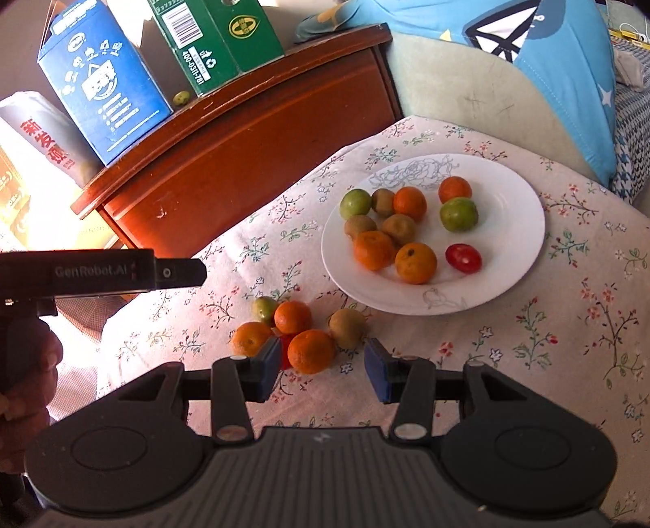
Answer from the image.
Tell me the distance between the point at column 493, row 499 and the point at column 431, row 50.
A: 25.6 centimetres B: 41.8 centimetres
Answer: B
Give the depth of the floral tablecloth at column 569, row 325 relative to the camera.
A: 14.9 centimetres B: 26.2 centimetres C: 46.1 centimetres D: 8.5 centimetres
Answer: A
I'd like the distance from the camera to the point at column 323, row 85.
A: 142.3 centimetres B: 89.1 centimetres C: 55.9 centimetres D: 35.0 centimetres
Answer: D
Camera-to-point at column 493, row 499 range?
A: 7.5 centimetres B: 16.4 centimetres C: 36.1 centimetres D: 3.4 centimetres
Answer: D
